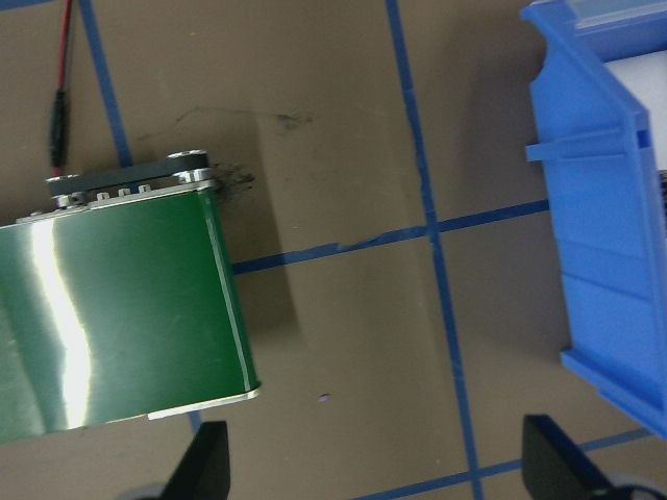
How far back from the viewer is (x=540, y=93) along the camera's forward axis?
40.0 cm

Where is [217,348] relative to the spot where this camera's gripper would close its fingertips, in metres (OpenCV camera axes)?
(-0.099, 0.013, 0.185)

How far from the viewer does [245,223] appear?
0.405 meters

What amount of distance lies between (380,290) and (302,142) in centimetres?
14.4

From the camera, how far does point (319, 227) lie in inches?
16.24

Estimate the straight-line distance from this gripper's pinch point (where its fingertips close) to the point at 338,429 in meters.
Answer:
0.299

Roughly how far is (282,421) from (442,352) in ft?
0.514

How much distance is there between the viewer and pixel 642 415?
346 mm

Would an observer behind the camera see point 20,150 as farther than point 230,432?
No

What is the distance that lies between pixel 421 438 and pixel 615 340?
189 mm

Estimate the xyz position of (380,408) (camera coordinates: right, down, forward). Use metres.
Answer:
(0.038, 0.148, 0.440)

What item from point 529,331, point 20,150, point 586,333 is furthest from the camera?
point 529,331

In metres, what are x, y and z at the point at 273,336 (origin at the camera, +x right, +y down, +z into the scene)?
(-0.058, 0.079, 0.421)

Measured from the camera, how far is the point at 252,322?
41.7 centimetres

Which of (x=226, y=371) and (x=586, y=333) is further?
(x=586, y=333)

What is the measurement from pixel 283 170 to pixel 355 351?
0.562 ft

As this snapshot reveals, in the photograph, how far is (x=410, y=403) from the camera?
1.452 ft

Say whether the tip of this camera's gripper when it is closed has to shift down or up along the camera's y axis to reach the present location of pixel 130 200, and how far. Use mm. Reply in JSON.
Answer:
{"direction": "up", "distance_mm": 91}

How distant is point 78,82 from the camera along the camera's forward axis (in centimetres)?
37.7

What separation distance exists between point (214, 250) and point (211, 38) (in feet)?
0.578

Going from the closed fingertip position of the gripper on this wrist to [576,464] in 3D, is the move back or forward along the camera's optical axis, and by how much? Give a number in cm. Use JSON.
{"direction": "back", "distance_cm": 4.5}

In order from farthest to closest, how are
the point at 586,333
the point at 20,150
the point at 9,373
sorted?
the point at 586,333, the point at 20,150, the point at 9,373

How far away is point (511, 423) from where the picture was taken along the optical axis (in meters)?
0.456

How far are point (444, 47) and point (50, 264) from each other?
1.131ft

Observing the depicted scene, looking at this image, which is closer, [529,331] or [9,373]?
[9,373]

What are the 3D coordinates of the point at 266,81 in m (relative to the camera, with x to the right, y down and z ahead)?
(-0.060, -0.135, 0.392)

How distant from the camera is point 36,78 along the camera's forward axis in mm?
373
